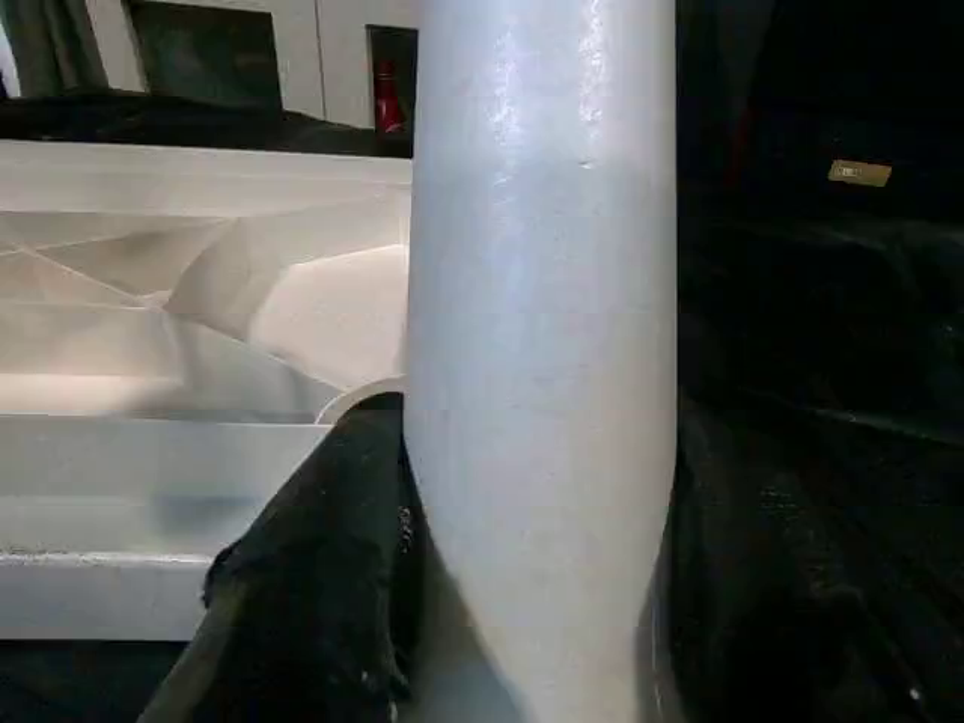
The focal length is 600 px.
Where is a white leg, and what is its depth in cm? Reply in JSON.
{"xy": [539, 420], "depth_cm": 8.2}
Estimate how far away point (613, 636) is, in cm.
8.0
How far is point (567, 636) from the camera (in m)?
0.079
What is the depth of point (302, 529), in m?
0.070
